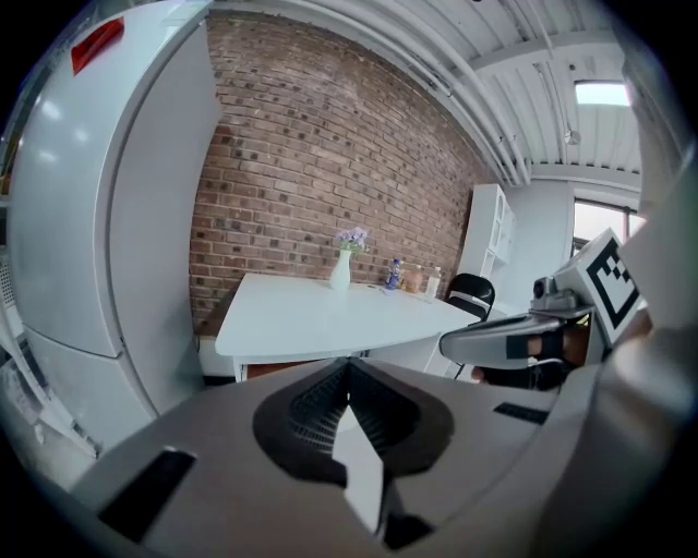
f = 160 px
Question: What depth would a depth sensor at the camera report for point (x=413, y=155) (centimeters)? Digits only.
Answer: 102.9

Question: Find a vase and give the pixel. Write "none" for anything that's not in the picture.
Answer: (x=340, y=270)

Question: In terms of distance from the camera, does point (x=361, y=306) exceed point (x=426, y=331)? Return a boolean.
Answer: true

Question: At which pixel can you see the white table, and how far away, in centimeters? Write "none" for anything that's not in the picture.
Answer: (x=317, y=317), 51.7cm

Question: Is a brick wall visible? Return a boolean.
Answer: true

